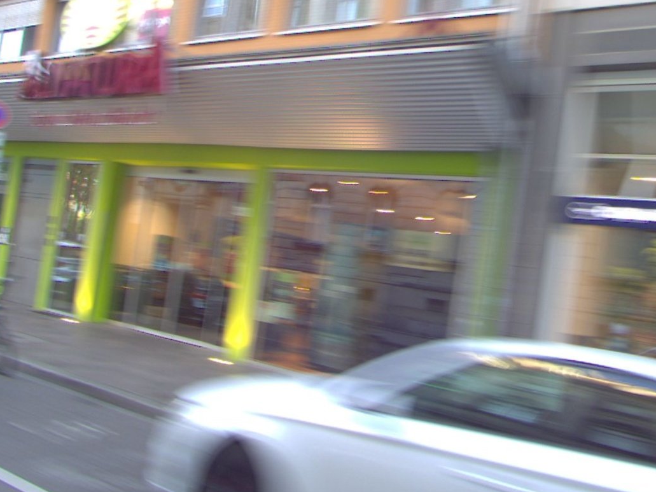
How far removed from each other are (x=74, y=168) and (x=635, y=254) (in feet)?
35.5

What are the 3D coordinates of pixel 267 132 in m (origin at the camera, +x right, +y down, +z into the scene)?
(-0.85, -1.56, 9.12)

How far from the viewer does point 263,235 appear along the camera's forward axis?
9732mm

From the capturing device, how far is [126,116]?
33.2 ft

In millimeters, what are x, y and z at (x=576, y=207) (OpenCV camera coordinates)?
(2871, -424, 7119)

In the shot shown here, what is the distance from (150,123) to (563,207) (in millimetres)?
5567

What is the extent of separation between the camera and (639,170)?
8079mm

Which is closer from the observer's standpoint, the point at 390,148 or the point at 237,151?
the point at 390,148

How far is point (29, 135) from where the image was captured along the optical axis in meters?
12.8

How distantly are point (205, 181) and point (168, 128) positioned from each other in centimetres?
110

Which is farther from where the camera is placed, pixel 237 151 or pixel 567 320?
pixel 237 151

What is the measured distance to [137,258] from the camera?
14.4 m

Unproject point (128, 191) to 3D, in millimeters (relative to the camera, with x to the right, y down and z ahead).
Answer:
(-4323, -1125, 14042)

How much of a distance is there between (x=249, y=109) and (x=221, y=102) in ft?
1.45

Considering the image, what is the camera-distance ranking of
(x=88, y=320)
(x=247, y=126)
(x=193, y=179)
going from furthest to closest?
(x=88, y=320) > (x=193, y=179) > (x=247, y=126)

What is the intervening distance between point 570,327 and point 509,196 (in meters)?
1.94

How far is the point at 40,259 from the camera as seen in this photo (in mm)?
13039

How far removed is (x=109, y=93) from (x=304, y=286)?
10973 mm

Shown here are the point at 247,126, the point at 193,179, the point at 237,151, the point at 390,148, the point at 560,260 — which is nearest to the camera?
the point at 560,260

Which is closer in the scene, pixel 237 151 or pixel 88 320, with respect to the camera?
pixel 237 151

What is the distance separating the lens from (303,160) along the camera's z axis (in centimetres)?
938

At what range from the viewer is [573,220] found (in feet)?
23.4

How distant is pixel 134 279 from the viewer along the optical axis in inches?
506
